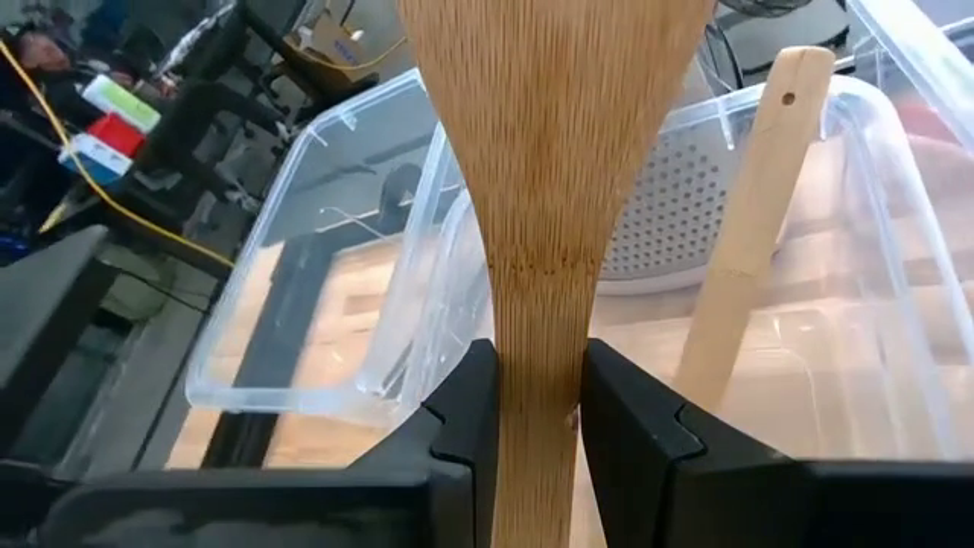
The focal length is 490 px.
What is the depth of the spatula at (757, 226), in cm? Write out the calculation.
Physical span ≈ 2.0 cm
Edges: (724, 215), (778, 233)
Span in the image = √((778 − 724)² + (233 − 215)²) = 57 px
Depth = focal length × physical span / span in the image = 490 × 2.0 / 57 = 17.2 cm
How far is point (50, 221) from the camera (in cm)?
216.2
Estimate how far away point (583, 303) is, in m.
0.09
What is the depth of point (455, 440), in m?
0.06
